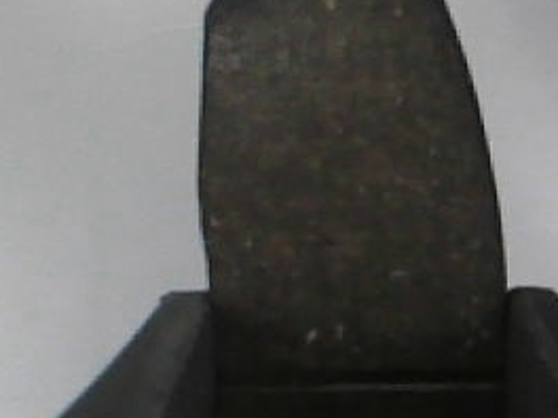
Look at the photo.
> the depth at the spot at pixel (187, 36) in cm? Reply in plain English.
Estimated at 171.6 cm.
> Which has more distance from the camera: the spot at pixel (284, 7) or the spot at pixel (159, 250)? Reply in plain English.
The spot at pixel (159, 250) is further.
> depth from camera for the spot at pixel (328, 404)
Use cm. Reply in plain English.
Approximately 12.3 cm.
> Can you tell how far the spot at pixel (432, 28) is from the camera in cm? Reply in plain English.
About 12.9 cm.
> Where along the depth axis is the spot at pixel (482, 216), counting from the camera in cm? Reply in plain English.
Somewhere near 12.4 cm.
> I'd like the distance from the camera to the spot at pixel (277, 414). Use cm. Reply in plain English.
It's roughly 12.3 cm from the lens.
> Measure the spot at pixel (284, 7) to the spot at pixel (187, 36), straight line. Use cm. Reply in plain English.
About 161.2 cm, straight-line.
